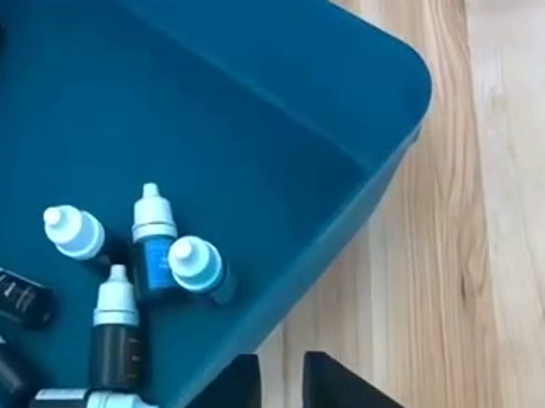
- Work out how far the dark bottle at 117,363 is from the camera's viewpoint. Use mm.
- I'd say 204 mm.
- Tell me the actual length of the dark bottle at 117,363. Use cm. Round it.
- Around 5 cm long.
